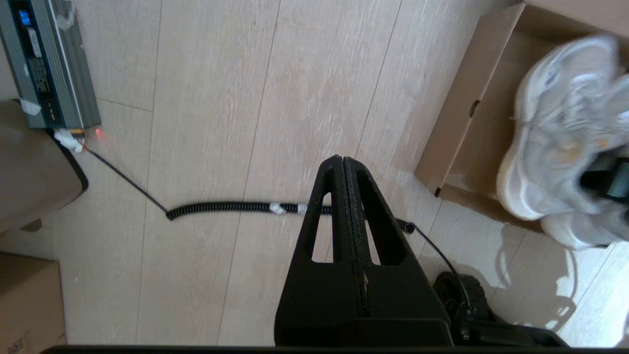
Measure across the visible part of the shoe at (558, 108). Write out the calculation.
True size ≈ 25.4 cm
Endpoints: (544, 215), (568, 44)
Apparent size = √((568 − 544)² + (215 − 44)²) = 173 px
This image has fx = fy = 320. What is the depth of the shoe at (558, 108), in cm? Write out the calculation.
Depth = focal length × true size ÷ apparent size = 320 × 25.4 ÷ 173 = 47.0 cm
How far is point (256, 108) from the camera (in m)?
0.619
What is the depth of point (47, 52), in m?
0.537
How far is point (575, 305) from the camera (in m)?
0.727
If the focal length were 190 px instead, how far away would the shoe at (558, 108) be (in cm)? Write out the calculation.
Depth = focal length × true size ÷ apparent size = 190 × 25.4 ÷ 173 = 27.9 cm
